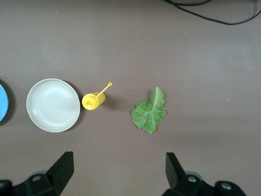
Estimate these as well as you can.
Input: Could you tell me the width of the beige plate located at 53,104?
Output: 0.19 m
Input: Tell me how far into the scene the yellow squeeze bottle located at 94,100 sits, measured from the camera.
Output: 0.44 m
